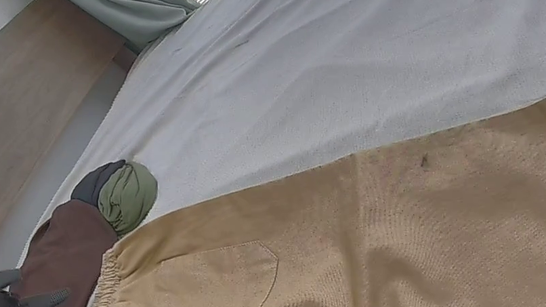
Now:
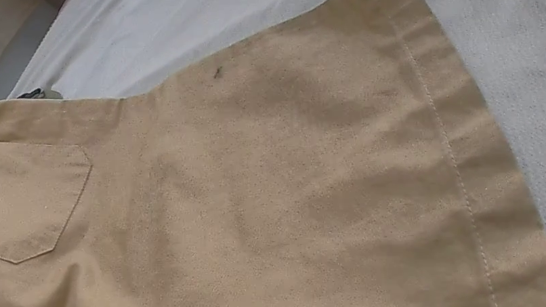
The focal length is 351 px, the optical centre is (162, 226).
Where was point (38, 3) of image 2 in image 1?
[108, 65]
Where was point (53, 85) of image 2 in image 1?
[136, 156]
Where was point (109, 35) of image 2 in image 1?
[196, 114]
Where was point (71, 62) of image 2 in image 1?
[154, 135]
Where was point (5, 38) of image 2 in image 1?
[77, 97]
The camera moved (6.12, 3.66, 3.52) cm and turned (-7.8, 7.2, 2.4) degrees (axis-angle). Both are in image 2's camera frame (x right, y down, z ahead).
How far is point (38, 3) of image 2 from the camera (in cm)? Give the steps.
Match in image 1: (108, 65)
Lens distortion: too large to triangulate
Estimated depth ≈ 113.3 cm
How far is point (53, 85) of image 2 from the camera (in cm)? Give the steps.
Match in image 1: (136, 156)
Lens distortion: too large to triangulate
Estimated depth ≈ 61.3 cm
